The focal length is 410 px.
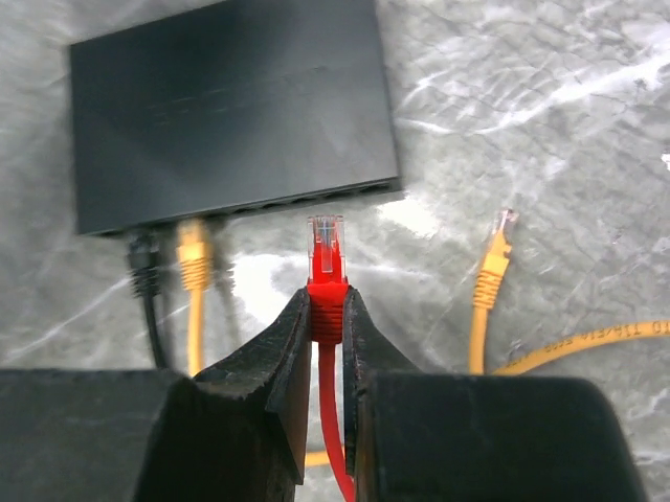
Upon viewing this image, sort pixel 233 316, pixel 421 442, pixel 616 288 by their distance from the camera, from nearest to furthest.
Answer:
1. pixel 421 442
2. pixel 616 288
3. pixel 233 316

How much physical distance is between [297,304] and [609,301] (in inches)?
5.31

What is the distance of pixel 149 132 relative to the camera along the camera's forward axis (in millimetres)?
195

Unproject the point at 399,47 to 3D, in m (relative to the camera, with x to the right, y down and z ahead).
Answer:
(0.027, -0.097, 0.199)

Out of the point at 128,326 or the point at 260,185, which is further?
the point at 128,326

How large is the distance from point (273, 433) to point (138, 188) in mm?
162

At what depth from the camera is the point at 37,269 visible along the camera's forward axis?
0.767ft

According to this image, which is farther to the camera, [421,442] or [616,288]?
[616,288]

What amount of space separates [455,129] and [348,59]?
0.058 metres

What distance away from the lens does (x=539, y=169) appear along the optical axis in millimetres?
182

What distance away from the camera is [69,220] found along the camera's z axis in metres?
0.231

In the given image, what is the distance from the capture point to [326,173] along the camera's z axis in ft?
0.578

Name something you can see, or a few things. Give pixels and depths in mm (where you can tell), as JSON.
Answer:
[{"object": "red plug", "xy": [327, 246], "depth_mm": 137}, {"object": "black cable", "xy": [142, 267]}, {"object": "yellow cable", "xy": [191, 267]}, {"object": "loose yellow plug", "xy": [492, 267], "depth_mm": 168}]

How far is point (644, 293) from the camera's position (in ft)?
0.557

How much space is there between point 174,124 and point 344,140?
83 millimetres

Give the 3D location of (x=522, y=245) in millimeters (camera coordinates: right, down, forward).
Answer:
(79, -2, 181)

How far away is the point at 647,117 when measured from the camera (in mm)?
174

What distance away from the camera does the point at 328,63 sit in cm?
17.9
